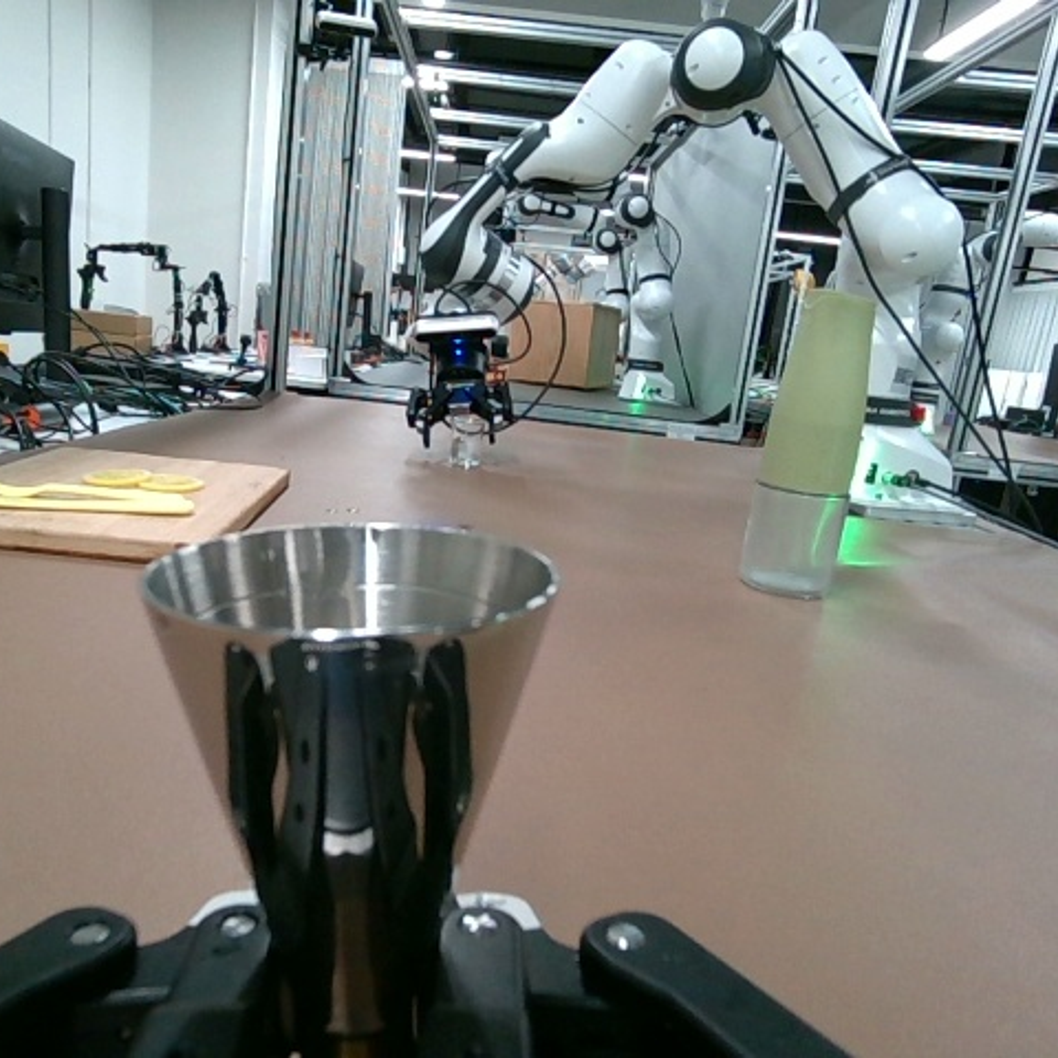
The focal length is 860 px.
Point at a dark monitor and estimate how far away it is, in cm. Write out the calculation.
Location: (7, 181)
Edge pixels: (7, 124), (7, 331)
Size in pixels = 331 - 124 = 207 px
True size ≈ 31.4 cm
Depth = focal length · true size / size in pixels = 860 · 31.4 / 207 = 130.5 cm
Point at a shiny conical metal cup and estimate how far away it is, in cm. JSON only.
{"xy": [422, 585], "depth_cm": 11.4}
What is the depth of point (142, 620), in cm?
47.8
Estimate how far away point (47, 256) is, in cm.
138.6
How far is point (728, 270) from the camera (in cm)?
268.8
